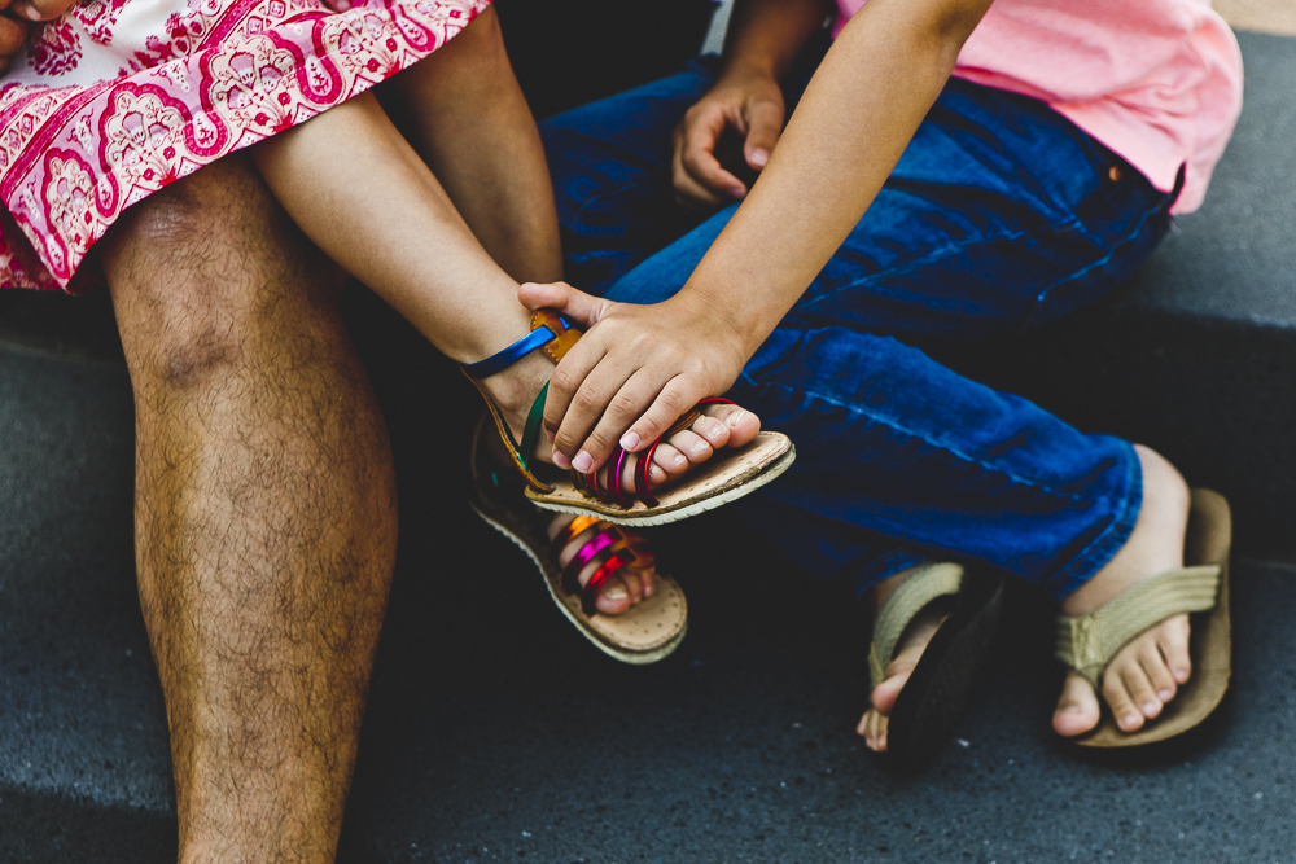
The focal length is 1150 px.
> Please report the distance between the lens and the blue jeans.
about 607mm
> I need the width of the blue jeans.
about 269mm
